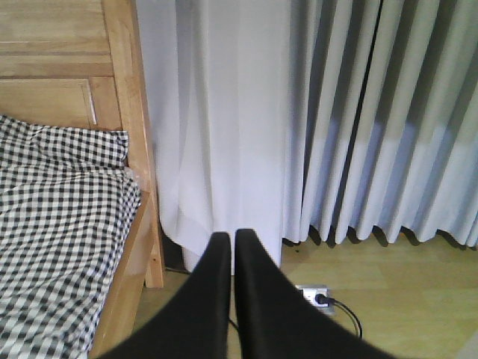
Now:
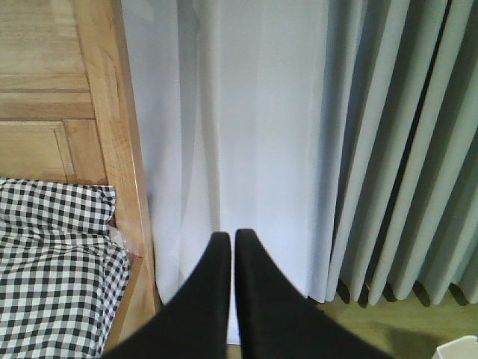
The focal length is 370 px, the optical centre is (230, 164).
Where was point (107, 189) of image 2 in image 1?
[122, 134]
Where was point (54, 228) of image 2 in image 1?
[82, 162]
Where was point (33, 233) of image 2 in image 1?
[66, 165]
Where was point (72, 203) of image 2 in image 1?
[95, 144]
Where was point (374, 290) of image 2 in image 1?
[340, 230]
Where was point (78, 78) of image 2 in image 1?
[102, 43]
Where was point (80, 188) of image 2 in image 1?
[101, 133]
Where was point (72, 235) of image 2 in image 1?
[96, 167]
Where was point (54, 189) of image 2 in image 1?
[80, 133]
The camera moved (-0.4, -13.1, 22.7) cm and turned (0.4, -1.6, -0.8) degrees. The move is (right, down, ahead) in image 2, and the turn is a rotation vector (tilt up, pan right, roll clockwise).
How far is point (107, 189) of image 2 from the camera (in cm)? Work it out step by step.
Match in image 1: (122, 134)
Lens distortion: small
With the camera's turn undone = (122, 134) rotated by (-0.4, 1.6, 0.8) degrees = (134, 135)
Parallax in y = 135 - 189 = -54 px
Pixels from centre = 135 - 164 = -29 px
Depth = (focal length * move down - pixels from centre * move ahead) / parallax = (370 * (-13.1) - (-29) * 22.7) / (-54) = (-4847 - (-658.3)) / (-54) = -4188.7 / (-54) = 77.6 cm
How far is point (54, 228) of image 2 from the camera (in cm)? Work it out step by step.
Match in image 1: (82, 162)
Lens distortion: small
With the camera's turn undone = (82, 162) rotated by (-0.4, 1.6, 0.8) degrees = (94, 163)
Parallax in y = 163 - 228 = -65 px
Pixels from centre = 163 - 164 = -1 px
Depth = (focal length * move down - pixels from centre * move ahead) / parallax = (370 * (-13.1) - (-1) * 22.7) / (-65) = (-4847 - (-22.7)) / (-65) = -4824.3 / (-65) = 74.2 cm
